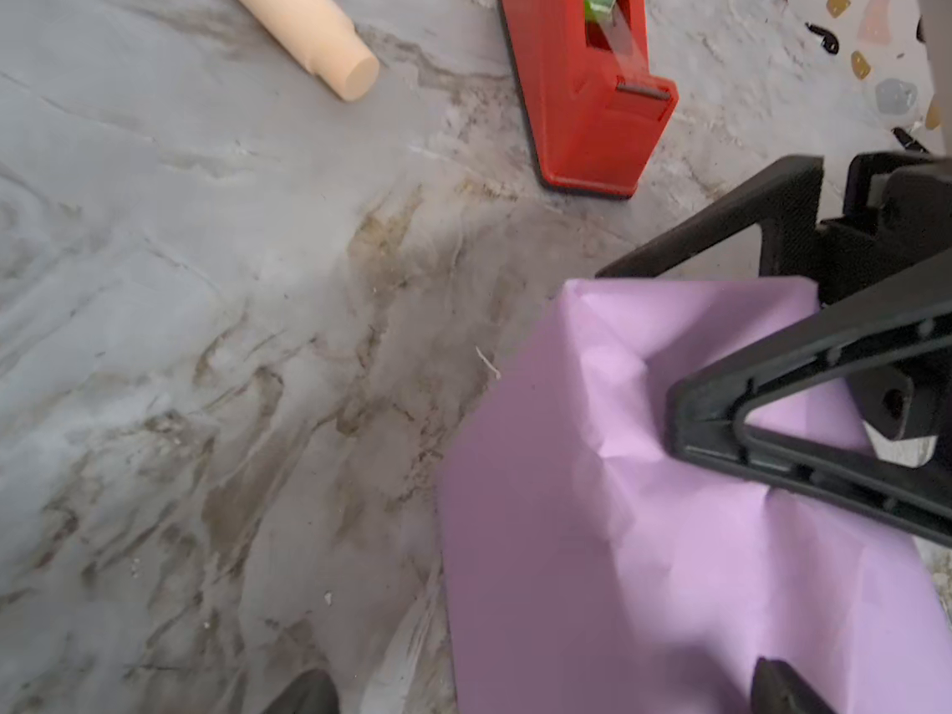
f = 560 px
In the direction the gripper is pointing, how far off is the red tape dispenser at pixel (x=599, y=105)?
Approx. 0.240 meters
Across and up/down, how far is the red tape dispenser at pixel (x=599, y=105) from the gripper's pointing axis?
0.029 meters to the right / 0.078 meters up
